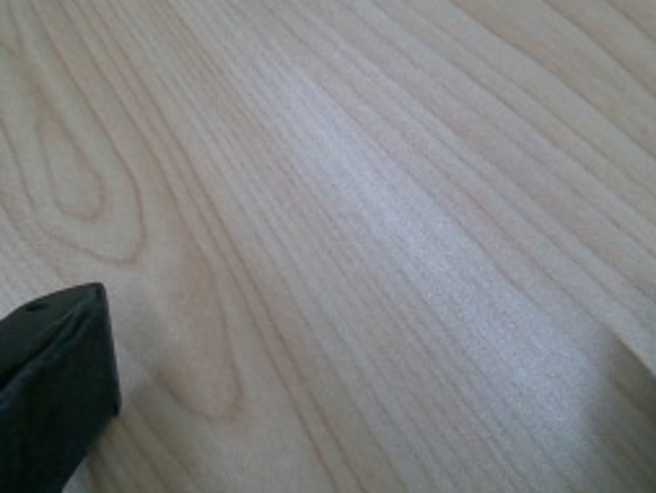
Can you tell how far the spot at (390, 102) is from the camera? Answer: 12.6 cm
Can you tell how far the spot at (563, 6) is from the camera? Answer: 14.0 cm
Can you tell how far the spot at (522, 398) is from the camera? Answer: 9.4 cm
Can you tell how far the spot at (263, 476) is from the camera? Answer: 8.9 cm
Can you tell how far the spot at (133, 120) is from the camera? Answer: 12.5 cm
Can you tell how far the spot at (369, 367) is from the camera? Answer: 9.7 cm
